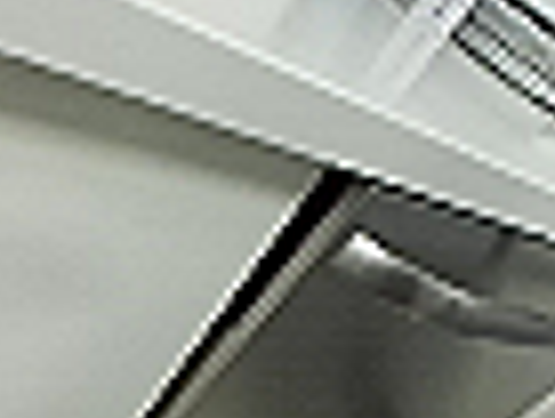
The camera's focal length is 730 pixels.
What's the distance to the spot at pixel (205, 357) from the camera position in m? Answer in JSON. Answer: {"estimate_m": 0.529}
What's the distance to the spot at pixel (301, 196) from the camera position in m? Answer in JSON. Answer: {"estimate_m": 0.460}
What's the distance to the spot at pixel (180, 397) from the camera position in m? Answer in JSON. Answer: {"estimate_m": 0.541}
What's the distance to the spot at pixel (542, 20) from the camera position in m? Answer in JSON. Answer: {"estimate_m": 1.124}
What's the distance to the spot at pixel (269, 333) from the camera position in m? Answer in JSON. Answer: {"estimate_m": 0.521}
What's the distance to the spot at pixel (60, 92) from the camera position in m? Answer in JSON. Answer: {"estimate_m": 0.337}
